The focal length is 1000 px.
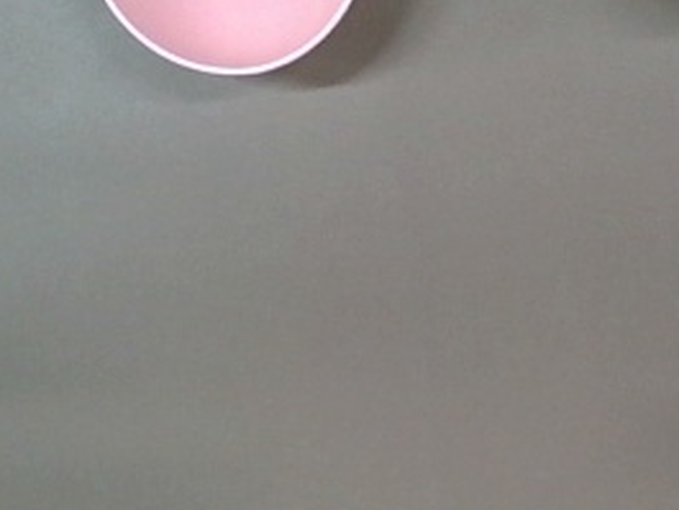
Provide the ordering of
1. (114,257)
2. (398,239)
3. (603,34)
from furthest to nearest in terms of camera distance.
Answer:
(114,257) → (398,239) → (603,34)

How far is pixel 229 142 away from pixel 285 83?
4.5 centimetres

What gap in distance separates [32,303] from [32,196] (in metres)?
0.061

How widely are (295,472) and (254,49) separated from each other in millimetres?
236

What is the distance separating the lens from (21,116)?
0.577m

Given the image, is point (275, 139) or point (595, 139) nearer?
point (595, 139)

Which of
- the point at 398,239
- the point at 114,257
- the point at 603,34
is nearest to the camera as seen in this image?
the point at 603,34

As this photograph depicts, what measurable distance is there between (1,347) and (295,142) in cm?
21.0

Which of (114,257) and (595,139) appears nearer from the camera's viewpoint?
(595,139)

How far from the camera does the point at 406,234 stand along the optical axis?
21.28 inches

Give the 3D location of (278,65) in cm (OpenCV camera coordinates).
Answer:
(-2.8, -9.0, 48.8)

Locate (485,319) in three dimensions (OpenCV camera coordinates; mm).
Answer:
(80, 35, 538)

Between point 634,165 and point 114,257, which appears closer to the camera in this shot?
point 634,165

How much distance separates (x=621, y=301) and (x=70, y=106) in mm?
317

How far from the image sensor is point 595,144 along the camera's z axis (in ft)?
1.677

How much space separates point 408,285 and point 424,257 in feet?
0.059

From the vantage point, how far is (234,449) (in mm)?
582

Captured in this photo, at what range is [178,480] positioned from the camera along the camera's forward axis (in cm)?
59.3

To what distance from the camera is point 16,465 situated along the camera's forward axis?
61.3cm

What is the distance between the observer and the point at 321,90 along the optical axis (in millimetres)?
538

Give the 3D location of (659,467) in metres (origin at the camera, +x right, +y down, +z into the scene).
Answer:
(0.178, 0.119, 0.531)

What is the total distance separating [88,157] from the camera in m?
0.573

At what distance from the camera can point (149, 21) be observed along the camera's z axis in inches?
20.01
